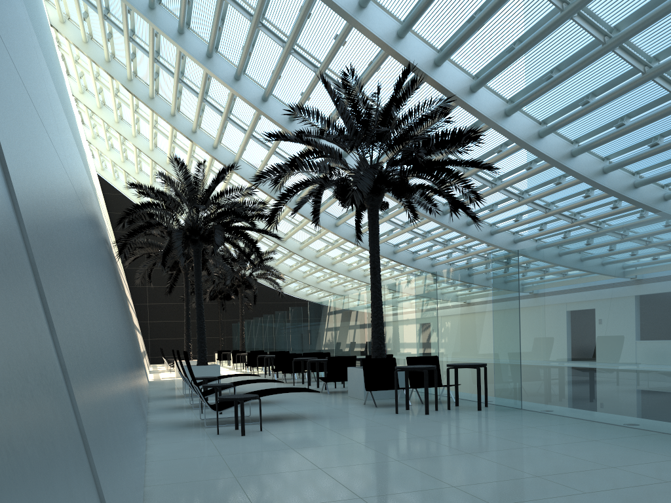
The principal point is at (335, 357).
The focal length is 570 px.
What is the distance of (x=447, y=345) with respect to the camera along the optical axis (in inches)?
465

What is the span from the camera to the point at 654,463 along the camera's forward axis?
5.34 meters

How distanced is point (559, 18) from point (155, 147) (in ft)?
73.8

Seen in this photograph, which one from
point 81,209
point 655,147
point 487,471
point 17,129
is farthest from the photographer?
point 655,147

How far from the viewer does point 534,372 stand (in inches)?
360

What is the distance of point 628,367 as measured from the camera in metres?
7.35

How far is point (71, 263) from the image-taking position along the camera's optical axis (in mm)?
4103

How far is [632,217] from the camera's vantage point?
16.5 metres

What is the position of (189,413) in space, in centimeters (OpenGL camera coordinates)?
(-266, -102, -1038)

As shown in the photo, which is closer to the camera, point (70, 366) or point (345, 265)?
point (70, 366)

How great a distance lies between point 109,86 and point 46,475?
25881 mm

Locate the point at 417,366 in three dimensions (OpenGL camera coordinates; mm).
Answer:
(1357, -144, -9504)

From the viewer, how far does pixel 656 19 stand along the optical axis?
8.88m

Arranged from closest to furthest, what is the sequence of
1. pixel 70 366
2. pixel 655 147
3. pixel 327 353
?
pixel 70 366
pixel 655 147
pixel 327 353

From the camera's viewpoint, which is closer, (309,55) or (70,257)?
(70,257)

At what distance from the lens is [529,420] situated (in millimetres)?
8227

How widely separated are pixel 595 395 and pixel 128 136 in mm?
26035

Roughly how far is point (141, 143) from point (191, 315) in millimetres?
15105

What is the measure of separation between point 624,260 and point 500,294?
2247 mm

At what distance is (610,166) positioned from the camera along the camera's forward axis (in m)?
13.2

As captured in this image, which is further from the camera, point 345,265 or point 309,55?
point 345,265

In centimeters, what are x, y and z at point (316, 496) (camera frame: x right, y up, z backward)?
(-15, -111, -457)

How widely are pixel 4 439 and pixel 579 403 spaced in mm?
8074
